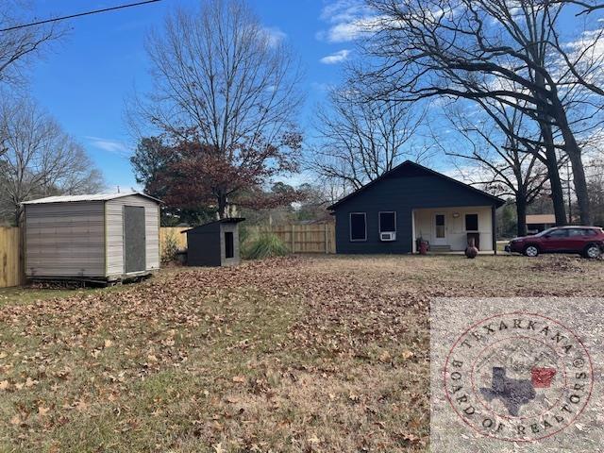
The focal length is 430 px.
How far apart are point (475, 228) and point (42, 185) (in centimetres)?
3295

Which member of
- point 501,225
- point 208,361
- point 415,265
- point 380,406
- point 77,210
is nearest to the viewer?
point 380,406

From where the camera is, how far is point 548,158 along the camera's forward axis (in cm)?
2223

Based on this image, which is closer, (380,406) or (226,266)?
(380,406)

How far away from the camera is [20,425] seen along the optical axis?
3180 millimetres

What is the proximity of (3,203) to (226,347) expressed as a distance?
35117mm

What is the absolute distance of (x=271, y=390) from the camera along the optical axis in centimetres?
377

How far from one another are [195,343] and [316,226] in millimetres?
19027

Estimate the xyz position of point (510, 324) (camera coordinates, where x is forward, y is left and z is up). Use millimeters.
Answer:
(2535, -1231, -578)

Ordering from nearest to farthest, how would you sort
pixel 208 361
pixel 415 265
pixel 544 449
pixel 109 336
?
pixel 544 449
pixel 208 361
pixel 109 336
pixel 415 265

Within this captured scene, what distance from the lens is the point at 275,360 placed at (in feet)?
15.0

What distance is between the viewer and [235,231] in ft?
53.6

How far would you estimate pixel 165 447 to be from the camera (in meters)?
2.85

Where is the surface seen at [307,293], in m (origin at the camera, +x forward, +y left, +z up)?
(8.55, -0.10, -1.35)

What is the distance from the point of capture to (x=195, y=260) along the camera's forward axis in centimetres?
1565

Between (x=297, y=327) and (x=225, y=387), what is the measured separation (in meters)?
2.14

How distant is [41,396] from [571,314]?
5560mm

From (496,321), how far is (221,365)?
9.40 feet

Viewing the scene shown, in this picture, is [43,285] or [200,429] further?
[43,285]

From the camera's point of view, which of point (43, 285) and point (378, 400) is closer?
point (378, 400)

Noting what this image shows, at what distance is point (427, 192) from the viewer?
2108cm

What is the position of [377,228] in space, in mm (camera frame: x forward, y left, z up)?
(21875, -3878, -120)

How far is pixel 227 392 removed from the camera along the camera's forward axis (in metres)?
3.74
